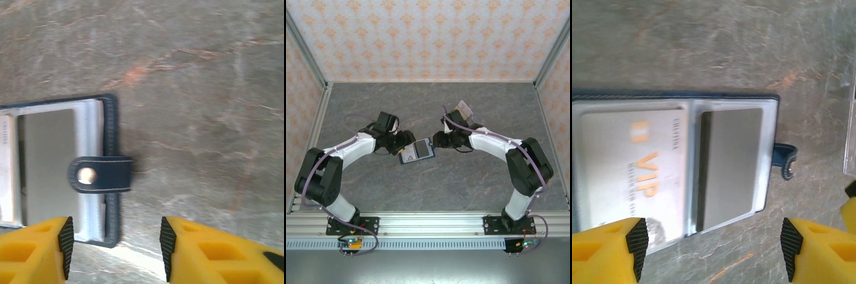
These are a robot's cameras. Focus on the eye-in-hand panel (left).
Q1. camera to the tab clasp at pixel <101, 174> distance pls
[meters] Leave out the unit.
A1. 0.133

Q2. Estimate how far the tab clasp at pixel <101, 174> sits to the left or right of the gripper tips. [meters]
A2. left by 0.008

